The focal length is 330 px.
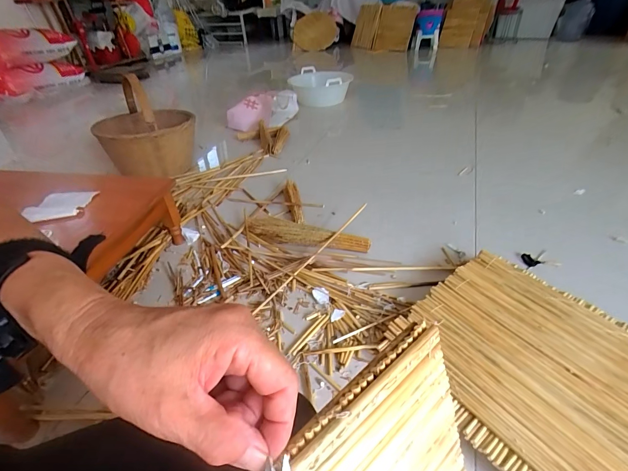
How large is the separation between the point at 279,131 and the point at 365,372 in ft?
5.391

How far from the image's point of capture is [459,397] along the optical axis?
64.5cm

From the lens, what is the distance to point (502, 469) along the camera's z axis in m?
0.555

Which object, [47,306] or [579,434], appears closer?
[47,306]

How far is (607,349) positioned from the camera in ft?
2.306

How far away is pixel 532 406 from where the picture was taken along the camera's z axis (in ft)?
2.048

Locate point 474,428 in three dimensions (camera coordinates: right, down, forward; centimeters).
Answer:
(29.4, 35.4, 60.4)

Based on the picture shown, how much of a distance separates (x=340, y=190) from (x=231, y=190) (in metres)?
0.524

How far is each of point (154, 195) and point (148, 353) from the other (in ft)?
2.841

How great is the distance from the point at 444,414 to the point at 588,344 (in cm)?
65.9

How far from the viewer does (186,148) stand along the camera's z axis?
1.405 metres

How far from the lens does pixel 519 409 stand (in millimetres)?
621

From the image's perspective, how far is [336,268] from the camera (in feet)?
3.266

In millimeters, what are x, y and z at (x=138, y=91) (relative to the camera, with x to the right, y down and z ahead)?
(-672, -554, 1263)

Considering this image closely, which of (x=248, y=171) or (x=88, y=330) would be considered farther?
(x=248, y=171)

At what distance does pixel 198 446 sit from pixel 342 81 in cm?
224.6

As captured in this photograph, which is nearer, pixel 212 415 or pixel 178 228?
pixel 212 415

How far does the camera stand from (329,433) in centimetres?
19.4

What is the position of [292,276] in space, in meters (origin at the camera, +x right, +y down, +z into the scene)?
(-0.064, 0.118, 0.959)

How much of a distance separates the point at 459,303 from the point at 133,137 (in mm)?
1238

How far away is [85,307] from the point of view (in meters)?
0.189

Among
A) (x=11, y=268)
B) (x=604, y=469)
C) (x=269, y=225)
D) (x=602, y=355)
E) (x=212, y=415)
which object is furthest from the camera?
(x=269, y=225)

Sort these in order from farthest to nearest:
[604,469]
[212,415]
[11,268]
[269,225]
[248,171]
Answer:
1. [248,171]
2. [269,225]
3. [604,469]
4. [11,268]
5. [212,415]
